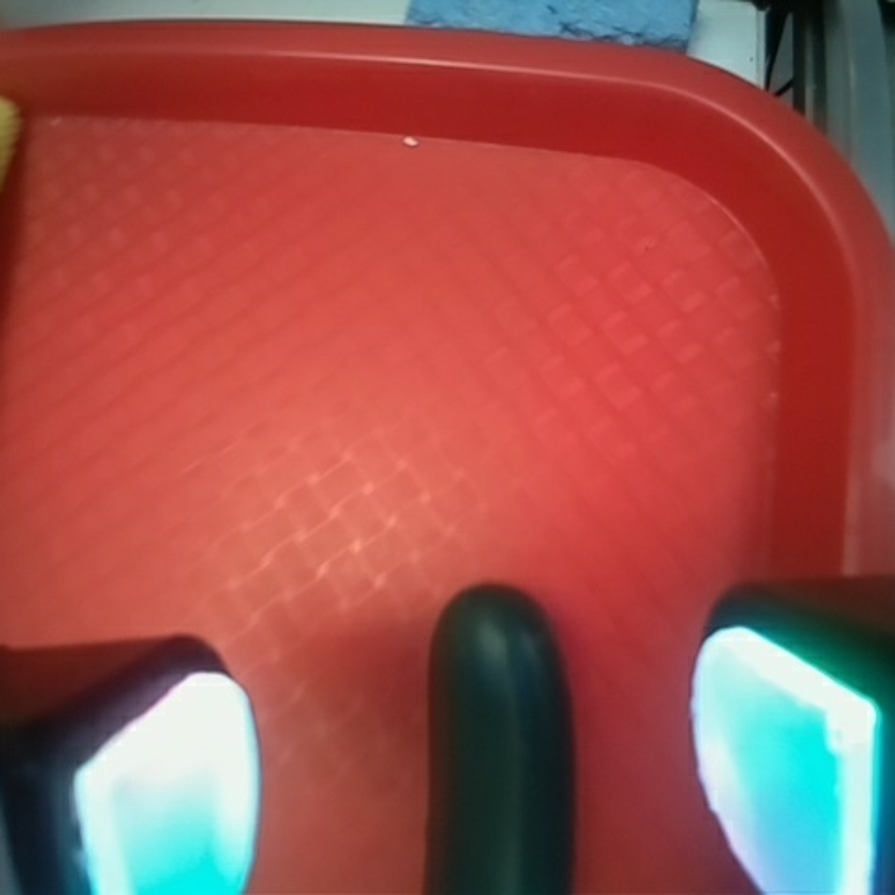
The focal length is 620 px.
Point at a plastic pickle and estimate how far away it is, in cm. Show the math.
Pixel: (500, 739)
Edge pixels: (431, 741), (571, 741)
Apparent span = 571 - 431 = 140 px
Real span: about 2.3 cm
Depth = focal length * real span / apparent span = 620 * 2.3 / 140 = 10.2 cm
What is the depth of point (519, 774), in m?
0.094
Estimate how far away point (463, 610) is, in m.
0.101
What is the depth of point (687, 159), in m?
0.134
